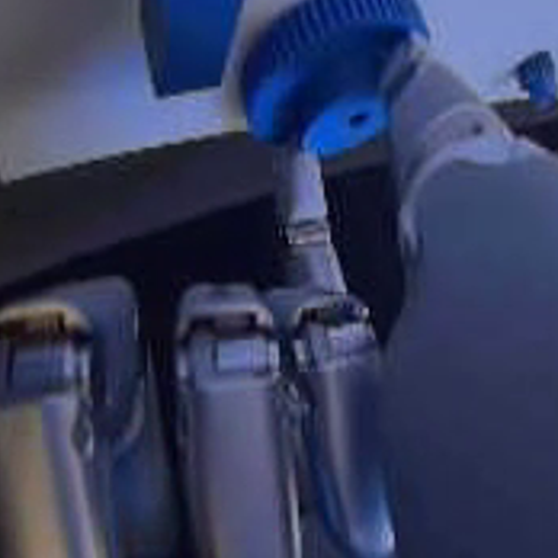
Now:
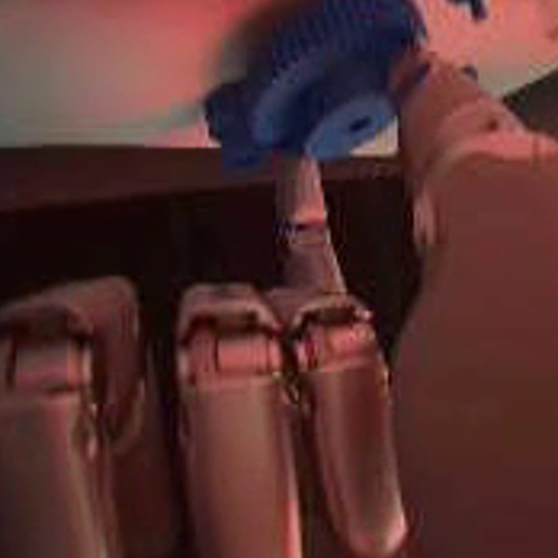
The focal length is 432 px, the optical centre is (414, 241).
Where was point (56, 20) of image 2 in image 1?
[484, 22]
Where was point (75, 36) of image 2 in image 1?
[485, 32]
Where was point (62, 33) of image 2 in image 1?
[481, 30]
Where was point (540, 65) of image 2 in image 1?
out of view
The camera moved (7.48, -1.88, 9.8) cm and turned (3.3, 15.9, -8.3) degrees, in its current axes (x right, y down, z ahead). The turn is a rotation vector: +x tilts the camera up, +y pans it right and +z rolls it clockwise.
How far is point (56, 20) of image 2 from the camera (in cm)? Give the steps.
Same point in image 1: (484, 22)
Lens distortion: too large to triangulate
Estimated depth ~ 7.5 cm
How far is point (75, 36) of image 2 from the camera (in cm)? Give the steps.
Same point in image 1: (485, 32)
Lens distortion: too large to triangulate
Estimated depth ~ 8.4 cm
